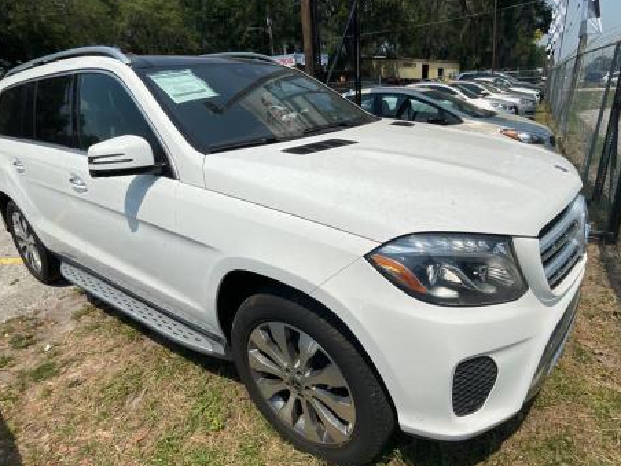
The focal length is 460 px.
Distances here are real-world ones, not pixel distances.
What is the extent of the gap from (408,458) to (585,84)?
7863 millimetres

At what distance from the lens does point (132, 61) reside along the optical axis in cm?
264

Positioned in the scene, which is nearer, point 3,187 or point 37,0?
point 3,187

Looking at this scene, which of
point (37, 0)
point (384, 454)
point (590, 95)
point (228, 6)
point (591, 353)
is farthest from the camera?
point (228, 6)

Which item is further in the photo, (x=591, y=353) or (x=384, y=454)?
(x=591, y=353)

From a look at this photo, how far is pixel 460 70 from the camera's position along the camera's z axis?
54.9 m

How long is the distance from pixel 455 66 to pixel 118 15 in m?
36.5

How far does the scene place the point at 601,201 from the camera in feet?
17.2

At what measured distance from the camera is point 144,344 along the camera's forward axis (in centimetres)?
317

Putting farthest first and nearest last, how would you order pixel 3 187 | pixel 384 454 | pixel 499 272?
pixel 3 187 > pixel 384 454 > pixel 499 272

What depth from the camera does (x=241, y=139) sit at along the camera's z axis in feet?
7.71

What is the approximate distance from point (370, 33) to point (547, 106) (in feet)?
106

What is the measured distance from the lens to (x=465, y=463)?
2.06m

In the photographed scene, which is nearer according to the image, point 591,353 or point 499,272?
point 499,272

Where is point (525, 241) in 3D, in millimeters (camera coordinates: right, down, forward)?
(791, 30, 1629)

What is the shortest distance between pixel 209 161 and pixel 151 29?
156 feet

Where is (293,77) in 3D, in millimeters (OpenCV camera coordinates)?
(-117, -1108, 3224)

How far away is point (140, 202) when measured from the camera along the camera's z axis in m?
2.35

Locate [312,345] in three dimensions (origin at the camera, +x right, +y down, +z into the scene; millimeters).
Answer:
(12, 462, 1896)

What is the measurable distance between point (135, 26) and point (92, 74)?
4624cm

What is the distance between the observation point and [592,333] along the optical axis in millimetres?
2893

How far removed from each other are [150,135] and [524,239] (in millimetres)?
1831

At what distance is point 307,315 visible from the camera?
181 centimetres
